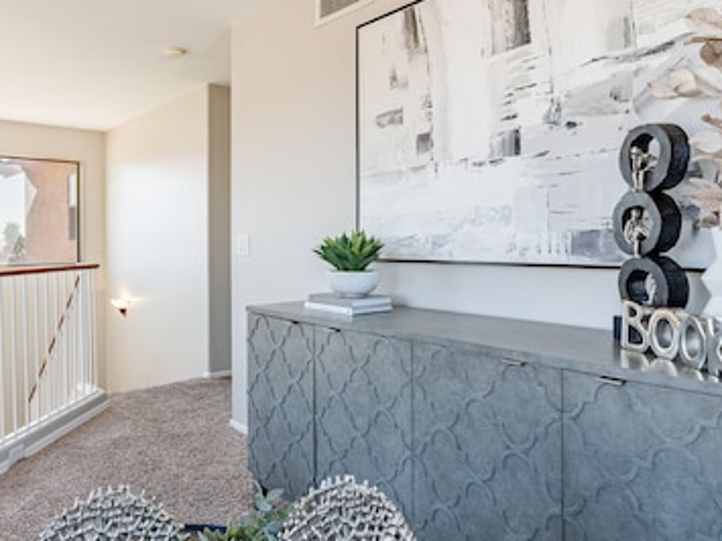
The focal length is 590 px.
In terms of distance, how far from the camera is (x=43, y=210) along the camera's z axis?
604 cm

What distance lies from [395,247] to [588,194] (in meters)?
0.83

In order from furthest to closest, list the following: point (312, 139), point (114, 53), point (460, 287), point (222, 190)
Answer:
point (222, 190) > point (114, 53) > point (312, 139) > point (460, 287)

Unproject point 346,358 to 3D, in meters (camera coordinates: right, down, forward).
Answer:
(-0.06, 0.29, 1.99)

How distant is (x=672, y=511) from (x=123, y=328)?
5.61 meters

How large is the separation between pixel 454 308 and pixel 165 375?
12.1 ft

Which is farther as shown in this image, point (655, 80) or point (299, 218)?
point (299, 218)

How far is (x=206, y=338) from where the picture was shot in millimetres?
4639

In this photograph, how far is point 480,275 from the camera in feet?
7.03

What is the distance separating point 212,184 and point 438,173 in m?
2.80

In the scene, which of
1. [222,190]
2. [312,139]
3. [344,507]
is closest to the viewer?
[344,507]

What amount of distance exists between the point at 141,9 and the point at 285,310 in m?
1.98

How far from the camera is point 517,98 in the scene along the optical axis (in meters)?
1.97

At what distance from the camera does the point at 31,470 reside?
9.36 feet

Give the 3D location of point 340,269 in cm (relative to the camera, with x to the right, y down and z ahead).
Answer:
(-9, -1, 228)

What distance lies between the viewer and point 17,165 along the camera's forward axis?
19.2ft

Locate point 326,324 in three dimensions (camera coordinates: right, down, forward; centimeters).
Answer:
(-13, 19, 206)

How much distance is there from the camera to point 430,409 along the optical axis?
172 centimetres

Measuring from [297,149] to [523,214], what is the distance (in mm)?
1370

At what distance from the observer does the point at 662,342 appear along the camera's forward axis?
1416 mm

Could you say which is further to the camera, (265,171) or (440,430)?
(265,171)

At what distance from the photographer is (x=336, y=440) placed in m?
2.04

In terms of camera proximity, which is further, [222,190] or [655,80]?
[222,190]
